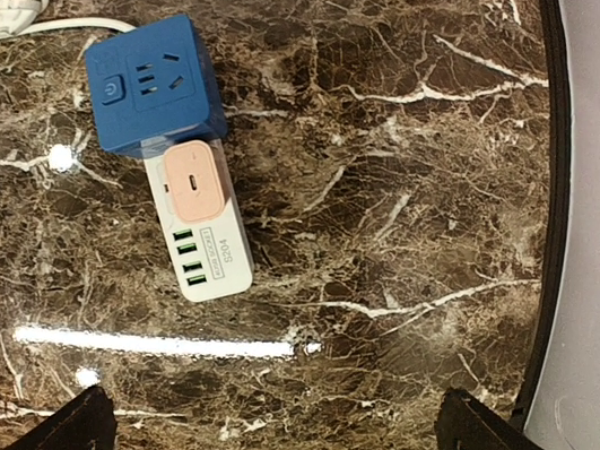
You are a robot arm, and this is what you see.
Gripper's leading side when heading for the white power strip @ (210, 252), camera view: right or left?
left
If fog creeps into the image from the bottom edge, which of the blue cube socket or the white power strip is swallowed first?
the white power strip
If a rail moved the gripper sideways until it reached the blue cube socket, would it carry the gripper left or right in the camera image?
left
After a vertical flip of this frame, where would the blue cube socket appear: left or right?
left
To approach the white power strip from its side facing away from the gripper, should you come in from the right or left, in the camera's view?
left
